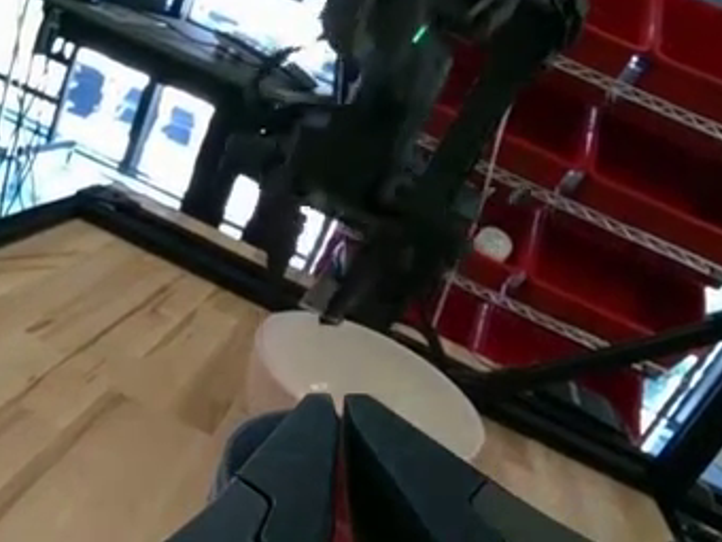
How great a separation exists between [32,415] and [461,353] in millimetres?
590

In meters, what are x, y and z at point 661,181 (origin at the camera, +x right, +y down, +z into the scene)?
(0.898, -0.266, 2.241)

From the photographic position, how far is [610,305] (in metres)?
2.236

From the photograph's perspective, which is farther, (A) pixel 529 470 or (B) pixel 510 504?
(A) pixel 529 470

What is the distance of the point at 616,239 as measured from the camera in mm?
2264

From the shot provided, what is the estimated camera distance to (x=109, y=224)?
78.4 cm

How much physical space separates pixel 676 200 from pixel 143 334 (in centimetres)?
198.2

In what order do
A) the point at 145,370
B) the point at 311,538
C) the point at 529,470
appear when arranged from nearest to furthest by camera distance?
the point at 311,538
the point at 145,370
the point at 529,470

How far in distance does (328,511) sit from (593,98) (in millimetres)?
2277

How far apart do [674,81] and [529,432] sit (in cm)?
161.6

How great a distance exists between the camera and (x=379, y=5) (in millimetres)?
423

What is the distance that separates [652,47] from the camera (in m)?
2.028

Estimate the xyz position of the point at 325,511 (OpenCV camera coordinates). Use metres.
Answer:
(-0.004, 0.024, 0.067)

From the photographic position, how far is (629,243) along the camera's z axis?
2.261 meters

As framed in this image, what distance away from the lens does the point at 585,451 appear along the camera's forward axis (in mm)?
800

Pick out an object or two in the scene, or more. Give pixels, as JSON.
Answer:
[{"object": "white bowl", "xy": [370, 379]}]

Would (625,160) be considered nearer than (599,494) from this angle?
No

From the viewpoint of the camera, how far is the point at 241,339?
2.224ft
